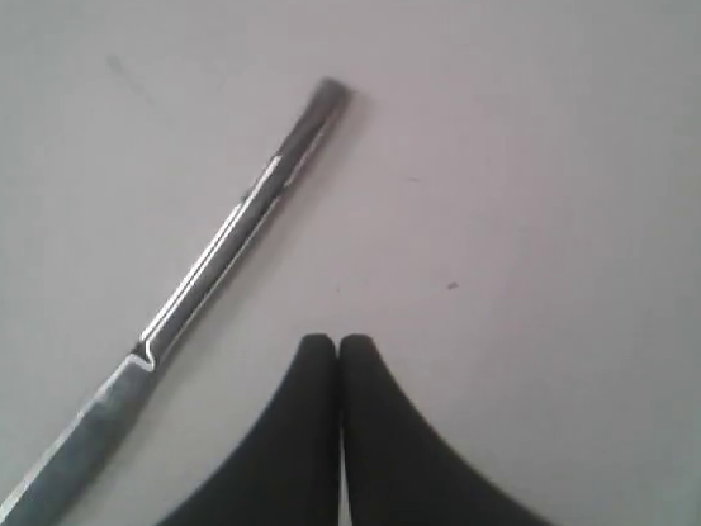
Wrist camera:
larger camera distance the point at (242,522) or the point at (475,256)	the point at (475,256)
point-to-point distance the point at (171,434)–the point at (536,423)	12 cm
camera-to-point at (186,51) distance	21 cm
